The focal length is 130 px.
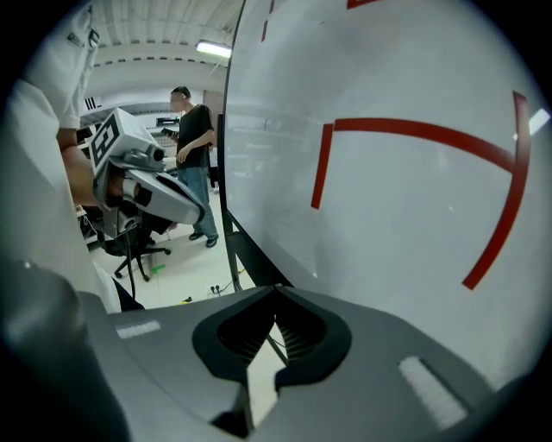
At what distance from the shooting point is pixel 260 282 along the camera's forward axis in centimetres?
20.4

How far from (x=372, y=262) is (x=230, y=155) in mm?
369

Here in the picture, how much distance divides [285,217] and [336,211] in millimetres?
76

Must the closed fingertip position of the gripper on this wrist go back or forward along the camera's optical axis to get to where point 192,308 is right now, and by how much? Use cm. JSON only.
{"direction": "back", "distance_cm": 5.0}

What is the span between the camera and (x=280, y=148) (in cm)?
15.3

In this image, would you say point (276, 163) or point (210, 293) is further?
point (210, 293)

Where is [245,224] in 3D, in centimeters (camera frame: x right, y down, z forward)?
(-7.6, 0.8, 31.0)

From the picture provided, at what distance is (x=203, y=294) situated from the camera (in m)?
0.83

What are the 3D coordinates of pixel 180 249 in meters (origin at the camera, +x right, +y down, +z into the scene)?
(-1.027, 0.311, 1.189)

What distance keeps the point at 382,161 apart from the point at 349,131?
0.04m

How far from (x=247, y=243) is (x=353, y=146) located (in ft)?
0.90

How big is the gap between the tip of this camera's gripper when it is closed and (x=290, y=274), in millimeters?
95

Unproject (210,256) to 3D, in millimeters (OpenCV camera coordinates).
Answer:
(-650, 355, 1178)

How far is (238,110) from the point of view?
235 millimetres

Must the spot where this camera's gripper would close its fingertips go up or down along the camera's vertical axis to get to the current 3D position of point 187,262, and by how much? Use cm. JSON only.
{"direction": "down", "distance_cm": 34.2}

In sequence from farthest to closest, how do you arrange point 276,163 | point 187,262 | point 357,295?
point 187,262
point 276,163
point 357,295

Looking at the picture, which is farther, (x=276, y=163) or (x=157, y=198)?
(x=276, y=163)

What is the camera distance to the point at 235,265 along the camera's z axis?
61.6 cm

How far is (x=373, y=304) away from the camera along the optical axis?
8.9cm

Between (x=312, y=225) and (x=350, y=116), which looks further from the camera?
(x=312, y=225)

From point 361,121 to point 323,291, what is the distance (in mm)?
171

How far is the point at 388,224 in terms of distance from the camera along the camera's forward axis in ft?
0.25

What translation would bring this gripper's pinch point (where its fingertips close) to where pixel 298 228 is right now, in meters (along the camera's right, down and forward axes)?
(0.034, -0.044, 0.050)

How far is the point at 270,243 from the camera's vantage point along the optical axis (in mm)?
225

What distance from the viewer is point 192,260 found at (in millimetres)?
1103

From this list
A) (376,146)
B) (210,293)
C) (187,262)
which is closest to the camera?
(376,146)

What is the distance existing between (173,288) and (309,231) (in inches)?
48.38
